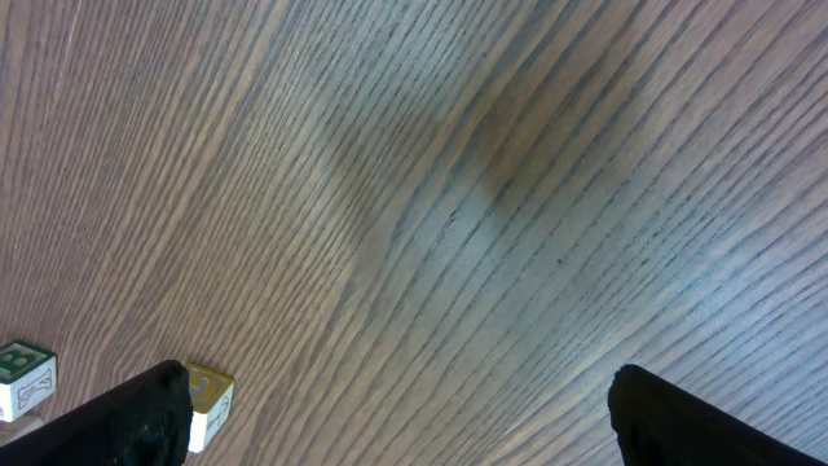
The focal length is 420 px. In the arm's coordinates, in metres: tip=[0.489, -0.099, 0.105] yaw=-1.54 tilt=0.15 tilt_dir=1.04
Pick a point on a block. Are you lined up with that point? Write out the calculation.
Block: pixel (27, 361)
Spot straight below the gripper: (442, 227)
Offset right in the image ≈ -0.254 m
Offset up in the image ≈ -0.099 m
Image right, in the arm's axes = (cos(yaw), sin(yaw)) = (cos(-1.54), sin(-1.54)) = (0.031, -1.000)
Image up, in the arm's axes = (-sin(yaw), cos(yaw)) = (1.000, 0.031)
Move = offset right · image right + offset up · image up = -0.254 · (0.031, -1.000) + (-0.099) · (1.000, 0.031) = (-0.107, 0.251) m
Target = tip + move = (0.489, -0.099) + (-0.107, 0.251) = (0.382, 0.152) m
Distance to move = √((-0.107)² + 0.251²) = 0.273 m
Lined up (within 0.02 m)? 0.273 ≥ 0.02, so no
